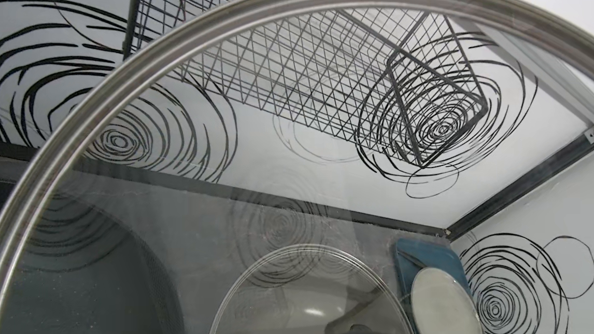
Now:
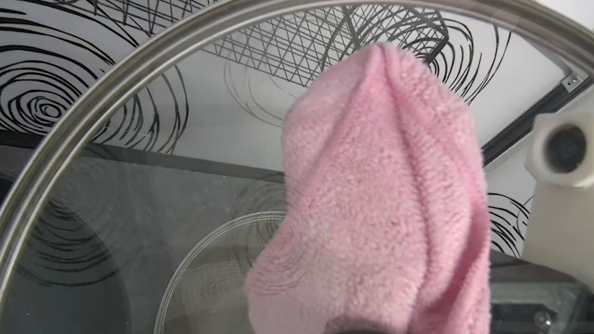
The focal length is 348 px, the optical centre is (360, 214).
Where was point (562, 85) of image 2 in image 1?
[584, 136]
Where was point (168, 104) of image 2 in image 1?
[220, 138]
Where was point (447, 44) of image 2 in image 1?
[477, 97]
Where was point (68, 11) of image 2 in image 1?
hidden
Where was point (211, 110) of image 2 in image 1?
[256, 146]
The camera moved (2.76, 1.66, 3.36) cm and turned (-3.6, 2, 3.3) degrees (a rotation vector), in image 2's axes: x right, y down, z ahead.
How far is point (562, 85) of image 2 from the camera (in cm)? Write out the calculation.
In image 1: (584, 136)
Lens distortion: small, but non-square pixels can throw off triangulation
Depth ~ 68.4 cm
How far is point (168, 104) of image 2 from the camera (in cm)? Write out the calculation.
In image 1: (220, 138)
Lens distortion: small, but non-square pixels can throw off triangulation
Depth ~ 48.1 cm
